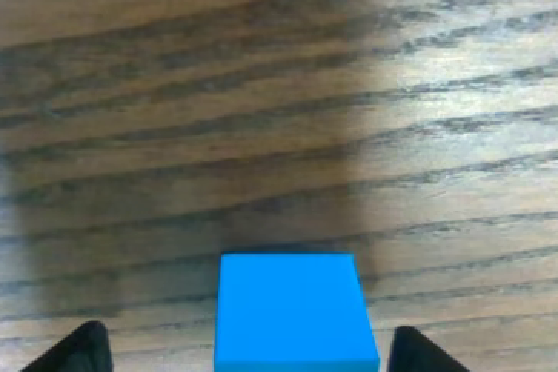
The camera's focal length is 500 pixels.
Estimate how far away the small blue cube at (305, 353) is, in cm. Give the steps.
True span ≈ 2.4 cm
Edges: (215, 353), (377, 353)
Span in the image = 377 - 215 = 162 px
Distance from the camera = focal length · true span / span in the image = 500 · 2.4 / 162 = 7.4 cm
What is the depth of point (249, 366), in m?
0.075
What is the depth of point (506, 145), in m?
0.085
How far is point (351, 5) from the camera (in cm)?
7.3
